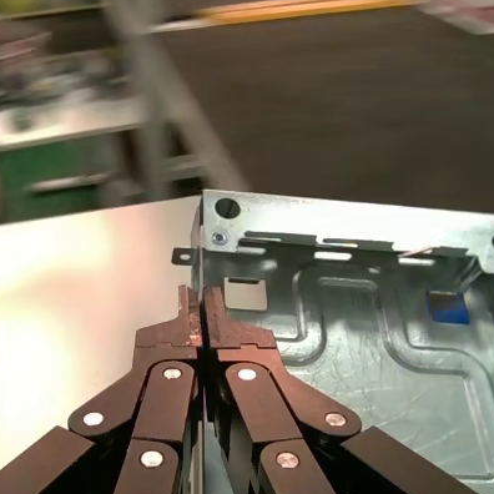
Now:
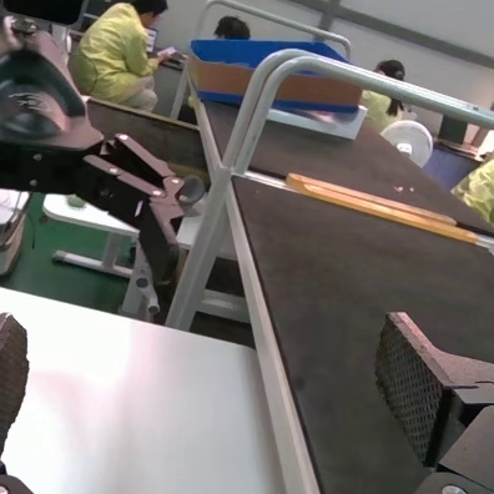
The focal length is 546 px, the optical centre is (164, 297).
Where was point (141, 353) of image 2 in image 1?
[128, 232]
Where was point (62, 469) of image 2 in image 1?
[85, 356]
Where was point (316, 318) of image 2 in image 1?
[253, 135]
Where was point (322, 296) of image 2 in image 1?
[256, 113]
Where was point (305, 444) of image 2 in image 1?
hidden
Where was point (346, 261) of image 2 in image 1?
[274, 72]
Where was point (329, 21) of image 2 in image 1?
out of view
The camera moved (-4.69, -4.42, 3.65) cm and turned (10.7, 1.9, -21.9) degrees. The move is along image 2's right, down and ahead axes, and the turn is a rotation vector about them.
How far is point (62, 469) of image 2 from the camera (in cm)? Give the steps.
Same point in image 1: (85, 356)
Lens distortion: small
Without the rotation = (85, 356) rotated by (-10.7, -1.9, 21.9) degrees = (27, 421)
Disparity in y = 421 - 469 = -48 px
Pixels from centre = 421 - 297 = 124 px
Depth = (focal length × move down - pixels from centre × move ahead) / disparity = (546 × (-4.42) - 124 × 3.65) / (-48) = (-2413.32 - 452.6) / (-48) = -2865.92 / (-48) = 59.7 cm
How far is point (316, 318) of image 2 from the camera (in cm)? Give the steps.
Same point in image 1: (253, 135)
Lens distortion: small
Without the rotation = (253, 135) rotated by (-10.7, -1.9, 21.9) degrees = (266, 279)
Disparity in x = 266 - 316 = -50 px
Pixels from centre = 266 - 164 = 102 px
Depth = (focal length × move right - pixels from centre × move ahead) / disparity = (546 × (-4.69) - 102 × 3.65) / (-50) = (-2560.74 - 372.3) / (-50) = -2933.04 / (-50) = 58.7 cm
